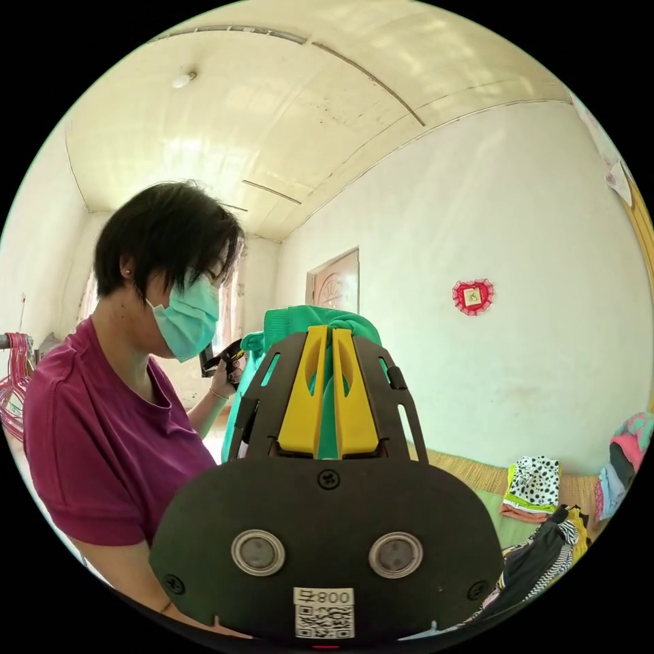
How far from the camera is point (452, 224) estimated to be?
117.3 centimetres

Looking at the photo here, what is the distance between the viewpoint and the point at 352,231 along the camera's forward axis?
2.393 meters

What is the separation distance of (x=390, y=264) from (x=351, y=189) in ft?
5.622

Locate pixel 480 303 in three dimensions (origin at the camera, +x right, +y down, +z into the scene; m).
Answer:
(1.017, -0.185, 1.015)

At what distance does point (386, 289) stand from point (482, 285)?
92.9 centimetres

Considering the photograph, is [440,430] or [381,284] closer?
[440,430]

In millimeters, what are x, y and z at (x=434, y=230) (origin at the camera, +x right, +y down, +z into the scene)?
(909, -846, 1324)

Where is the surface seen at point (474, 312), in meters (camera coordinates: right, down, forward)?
(0.991, -0.129, 1.054)

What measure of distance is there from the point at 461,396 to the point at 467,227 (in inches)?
47.71

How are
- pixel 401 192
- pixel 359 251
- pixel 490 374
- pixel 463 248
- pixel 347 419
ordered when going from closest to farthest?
1. pixel 347 419
2. pixel 490 374
3. pixel 463 248
4. pixel 401 192
5. pixel 359 251

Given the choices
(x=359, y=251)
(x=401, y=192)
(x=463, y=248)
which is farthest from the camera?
(x=359, y=251)

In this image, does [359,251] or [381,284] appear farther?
[359,251]

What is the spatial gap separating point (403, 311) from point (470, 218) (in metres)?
0.960

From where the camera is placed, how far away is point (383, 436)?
0.061 meters

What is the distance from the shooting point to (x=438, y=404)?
1.206 metres

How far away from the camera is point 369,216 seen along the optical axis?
2098 millimetres

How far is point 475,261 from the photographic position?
103.8 centimetres

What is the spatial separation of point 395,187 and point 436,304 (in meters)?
1.457

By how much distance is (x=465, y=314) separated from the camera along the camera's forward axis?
1.110m

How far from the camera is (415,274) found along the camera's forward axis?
4.943ft

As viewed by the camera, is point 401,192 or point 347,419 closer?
point 347,419

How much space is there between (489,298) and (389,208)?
1477mm

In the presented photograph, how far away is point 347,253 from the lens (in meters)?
2.475
